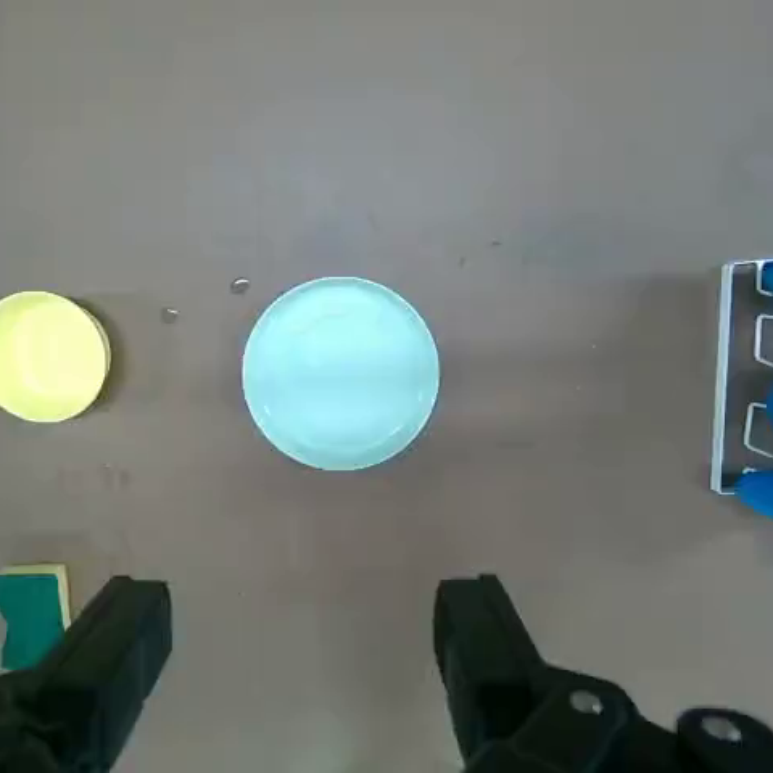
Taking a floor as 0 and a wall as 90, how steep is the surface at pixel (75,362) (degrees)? Roughly 2°
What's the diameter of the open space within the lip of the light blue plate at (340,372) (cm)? Roughly 17.2 cm
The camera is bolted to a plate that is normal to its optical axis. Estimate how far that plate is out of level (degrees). Roughly 11°
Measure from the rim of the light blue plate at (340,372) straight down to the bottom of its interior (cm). Roughly 1.5 cm
